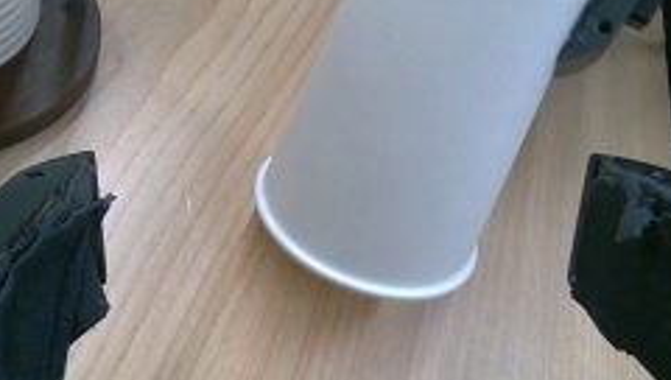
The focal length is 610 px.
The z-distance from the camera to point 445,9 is 13.8 centimetres.
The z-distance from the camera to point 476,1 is 13.6 centimetres.
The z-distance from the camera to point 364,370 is 19.6 centimetres.
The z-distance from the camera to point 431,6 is 13.9 centimetres.
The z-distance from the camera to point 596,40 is 15.0 centimetres.
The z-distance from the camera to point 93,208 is 8.9 centimetres.
